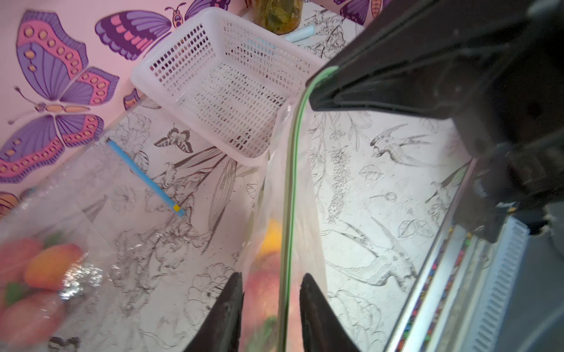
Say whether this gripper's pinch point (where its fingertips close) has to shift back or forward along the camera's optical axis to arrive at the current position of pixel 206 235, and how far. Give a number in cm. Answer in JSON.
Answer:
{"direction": "forward", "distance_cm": 29.7}

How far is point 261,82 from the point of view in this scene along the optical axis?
0.517 m

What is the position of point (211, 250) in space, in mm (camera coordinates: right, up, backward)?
(-118, -140, -382)

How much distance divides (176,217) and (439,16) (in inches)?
17.51

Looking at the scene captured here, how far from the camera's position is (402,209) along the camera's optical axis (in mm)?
396

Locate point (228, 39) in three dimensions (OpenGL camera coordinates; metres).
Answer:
(-0.112, 0.318, -0.503)

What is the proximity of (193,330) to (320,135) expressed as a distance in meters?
0.434

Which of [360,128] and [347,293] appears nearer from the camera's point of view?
[347,293]

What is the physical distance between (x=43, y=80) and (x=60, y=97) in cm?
3.8

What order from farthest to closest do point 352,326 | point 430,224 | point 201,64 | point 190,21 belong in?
point 201,64
point 190,21
point 430,224
point 352,326

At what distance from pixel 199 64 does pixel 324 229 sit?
1.594 ft

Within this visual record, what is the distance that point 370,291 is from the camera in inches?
13.72

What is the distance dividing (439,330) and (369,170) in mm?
276

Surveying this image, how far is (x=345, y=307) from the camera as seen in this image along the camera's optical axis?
34.1cm

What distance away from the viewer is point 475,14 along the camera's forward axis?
2.70 inches

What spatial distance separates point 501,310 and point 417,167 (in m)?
0.255

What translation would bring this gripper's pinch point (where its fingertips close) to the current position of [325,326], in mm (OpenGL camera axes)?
(17, 3, 30)

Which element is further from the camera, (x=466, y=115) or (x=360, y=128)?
(x=360, y=128)

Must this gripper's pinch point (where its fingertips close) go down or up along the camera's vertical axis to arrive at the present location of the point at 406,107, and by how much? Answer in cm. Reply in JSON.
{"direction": "up", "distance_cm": 8.5}

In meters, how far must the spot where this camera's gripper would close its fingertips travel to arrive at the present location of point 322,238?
0.310

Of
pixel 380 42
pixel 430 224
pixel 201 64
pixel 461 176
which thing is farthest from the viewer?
pixel 201 64

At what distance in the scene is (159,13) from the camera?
1.549ft

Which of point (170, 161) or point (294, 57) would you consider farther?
point (170, 161)

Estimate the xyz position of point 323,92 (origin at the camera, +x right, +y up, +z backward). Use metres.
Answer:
(0.026, 0.039, -0.103)

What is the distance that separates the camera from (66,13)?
1.164 ft

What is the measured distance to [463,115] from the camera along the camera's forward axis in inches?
4.12

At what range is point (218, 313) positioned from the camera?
69 mm
